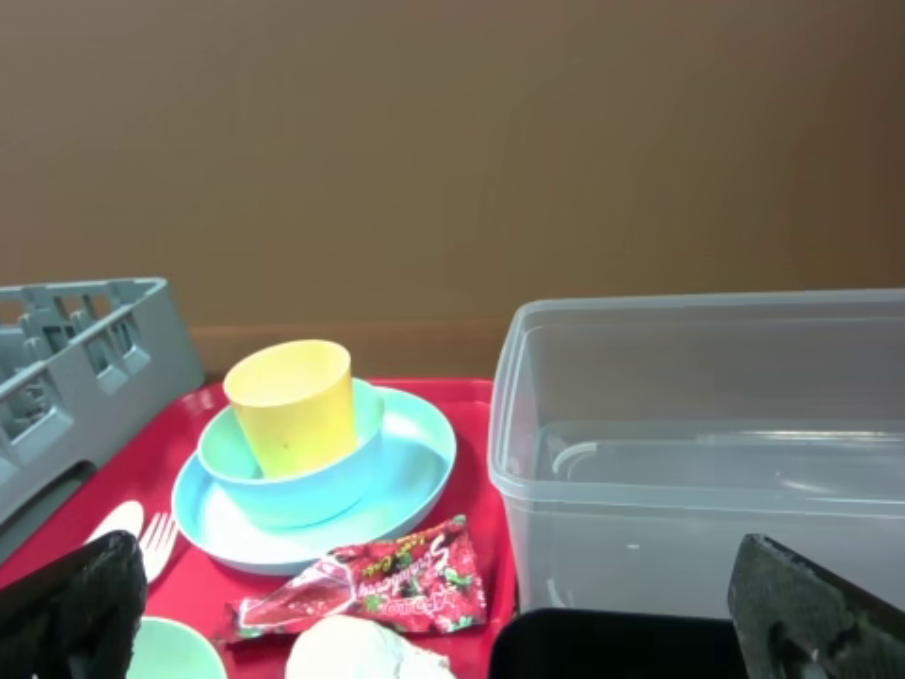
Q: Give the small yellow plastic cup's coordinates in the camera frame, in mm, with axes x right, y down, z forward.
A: (-85, 24, 352)
